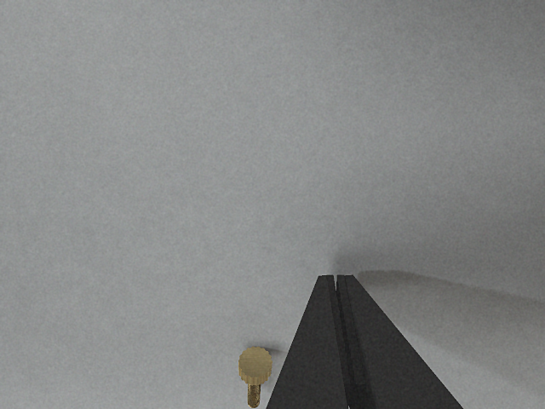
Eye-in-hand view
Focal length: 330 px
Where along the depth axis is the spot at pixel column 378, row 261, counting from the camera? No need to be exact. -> 10cm
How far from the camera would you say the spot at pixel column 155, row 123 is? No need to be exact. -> 8cm
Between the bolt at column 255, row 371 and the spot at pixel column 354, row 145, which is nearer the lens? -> the spot at pixel column 354, row 145
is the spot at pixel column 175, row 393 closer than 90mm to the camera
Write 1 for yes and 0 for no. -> 0
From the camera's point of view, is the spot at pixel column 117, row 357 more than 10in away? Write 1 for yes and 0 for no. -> 0
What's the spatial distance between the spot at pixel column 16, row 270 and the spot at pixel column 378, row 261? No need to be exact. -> 11cm
